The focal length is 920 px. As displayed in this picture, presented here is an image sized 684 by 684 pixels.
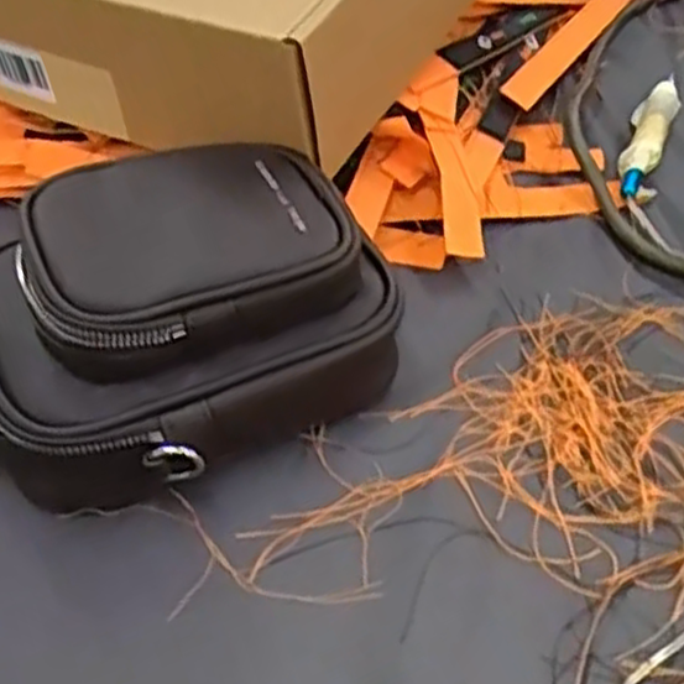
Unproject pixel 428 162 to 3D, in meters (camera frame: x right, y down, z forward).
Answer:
(0.046, -0.095, 0.489)

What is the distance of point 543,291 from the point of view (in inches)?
17.98

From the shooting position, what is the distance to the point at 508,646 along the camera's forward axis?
339 millimetres

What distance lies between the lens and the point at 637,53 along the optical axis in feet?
1.978

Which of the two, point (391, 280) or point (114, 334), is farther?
point (391, 280)

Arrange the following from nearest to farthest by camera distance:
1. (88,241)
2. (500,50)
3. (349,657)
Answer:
1. (349,657)
2. (88,241)
3. (500,50)

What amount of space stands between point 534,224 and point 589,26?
0.608 feet

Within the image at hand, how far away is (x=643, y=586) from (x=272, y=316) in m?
0.175

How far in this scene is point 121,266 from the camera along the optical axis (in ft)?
1.176

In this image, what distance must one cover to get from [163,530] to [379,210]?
20.1cm

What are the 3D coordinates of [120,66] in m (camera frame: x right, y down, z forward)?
(-0.111, -0.138, 0.456)

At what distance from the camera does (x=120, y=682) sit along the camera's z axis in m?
0.330

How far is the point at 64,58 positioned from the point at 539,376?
0.273 metres

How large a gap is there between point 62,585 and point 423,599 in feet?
0.458

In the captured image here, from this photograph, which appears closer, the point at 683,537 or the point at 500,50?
the point at 683,537

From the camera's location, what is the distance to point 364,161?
49.1cm

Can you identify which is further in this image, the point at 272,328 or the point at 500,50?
the point at 500,50

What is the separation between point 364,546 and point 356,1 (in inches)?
9.18

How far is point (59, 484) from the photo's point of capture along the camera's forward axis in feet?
1.235

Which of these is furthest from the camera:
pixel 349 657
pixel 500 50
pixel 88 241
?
pixel 500 50

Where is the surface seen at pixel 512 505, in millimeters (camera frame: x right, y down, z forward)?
(69, 66, 380)

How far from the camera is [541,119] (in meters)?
0.551

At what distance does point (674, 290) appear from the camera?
463 mm
